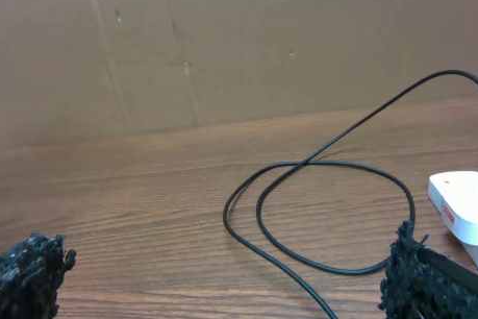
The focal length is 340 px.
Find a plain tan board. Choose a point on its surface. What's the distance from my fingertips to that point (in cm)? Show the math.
Where the fingertips would meet: pixel (227, 254), depth ≈ 9.5 cm
Plain tan board: pixel (151, 83), depth ≈ 64.4 cm
Ahead = object depth - fingertip depth = 64.4 - 9.5 = 54.9 cm
Right of the fingertips ≈ -14.6 cm
Down from the fingertips ≈ -12.2 cm
Distance = √(ahead² + right² + down²) = √(54.9² + (-14.6)² + (-12.2)²) = 58.1 cm
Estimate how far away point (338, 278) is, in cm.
30.1
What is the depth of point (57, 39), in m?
0.630
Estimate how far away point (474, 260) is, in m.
0.287
